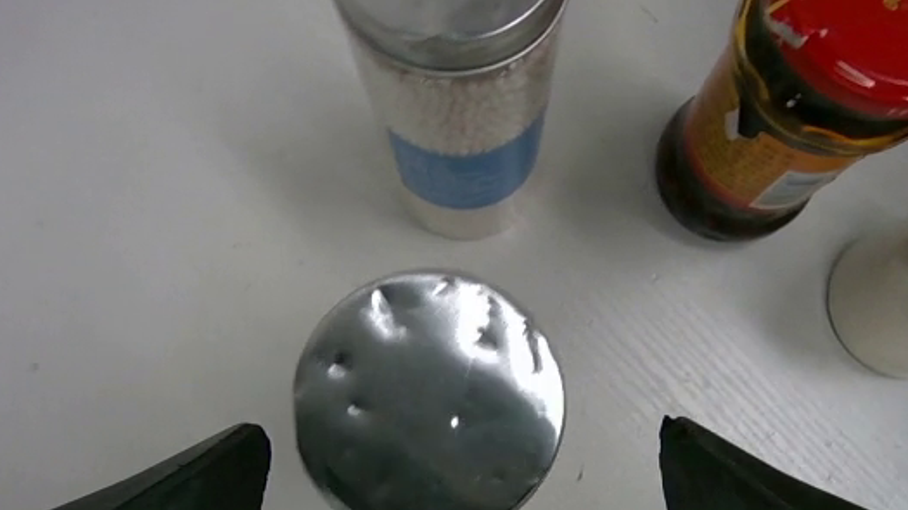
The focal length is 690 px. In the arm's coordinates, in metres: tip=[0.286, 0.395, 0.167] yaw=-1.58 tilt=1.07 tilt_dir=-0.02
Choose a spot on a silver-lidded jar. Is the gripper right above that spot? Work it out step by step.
Silver-lidded jar: at (429, 405)
Where the gripper would land: (462, 435)
Gap right in the image ≈ -0.006 m
Gap up in the image ≈ 0.006 m
Image right, in the arm's axes = (cos(yaw), sin(yaw)) = (cos(-1.58), sin(-1.58)) = (-0.009, -1.000)
Image up, in the arm's axes = (-sin(yaw), cos(yaw)) = (1.000, -0.009)
Move = gap right × image right + gap up × image up = -0.006 × (-0.009, -1.000) + 0.006 × (1.000, -0.009) = (0.006, 0.006) m
Goal = tip + move = (0.286, 0.395) + (0.006, 0.006) = (0.292, 0.401) m
Distance to move = √(0.006² + 0.006²) = 0.008 m
Lined up (within 0.02 m)? 0.008 < 0.02, so yes
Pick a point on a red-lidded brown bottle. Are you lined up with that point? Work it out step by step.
Red-lidded brown bottle: at (846, 83)
Where the gripper would land: (462, 435)
Gap right in the image ≈ 0.094 m
Gap up in the image ≈ 0.086 m
Image right, in the arm's axes = (cos(yaw), sin(yaw)) = (cos(-1.58), sin(-1.58)) = (-0.009, -1.000)
Image up, in the arm's axes = (-sin(yaw), cos(yaw)) = (1.000, -0.009)
Move = gap right × image right + gap up × image up = 0.094 × (-0.009, -1.000) + 0.086 × (1.000, -0.009) = (0.085, -0.095) m
Goal = tip + move = (0.286, 0.395) + (0.085, -0.095) = (0.371, 0.300) m
Distance to move = √(0.085² + (-0.095)²) = 0.127 m
Lined up (within 0.02 m)? 0.127 ≥ 0.02, so no
